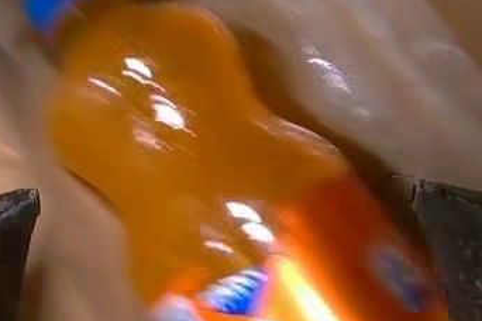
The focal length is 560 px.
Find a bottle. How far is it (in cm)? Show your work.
Location: (292, 301)
Edge pixels: (139, 294), (351, 170)
Size in pixels = sqrt((351 - 139)**2 + (294 - 170)**2) = 246 px
Actual size ~ 4.8 cm
Depth = focal length * actual size / size in pixels = 560 * 4.8 / 246 = 10.9 cm
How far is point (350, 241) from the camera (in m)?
0.105
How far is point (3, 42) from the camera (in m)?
0.147
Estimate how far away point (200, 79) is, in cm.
11.5
